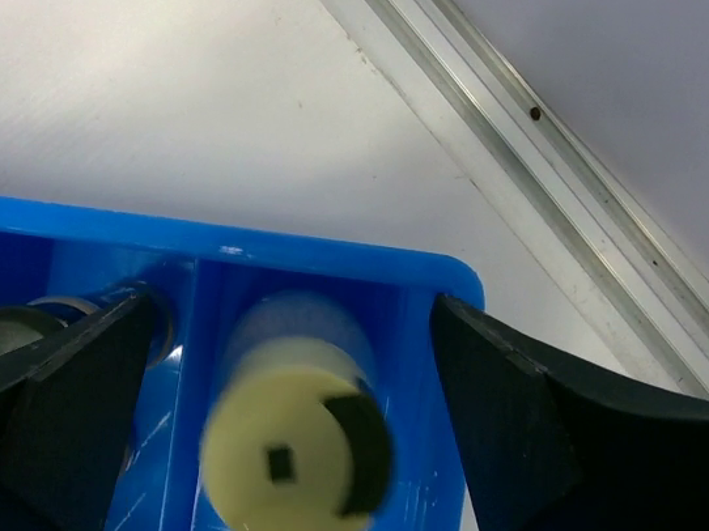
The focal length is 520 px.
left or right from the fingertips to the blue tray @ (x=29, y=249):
Left.
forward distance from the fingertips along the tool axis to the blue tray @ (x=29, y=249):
5 centimetres.
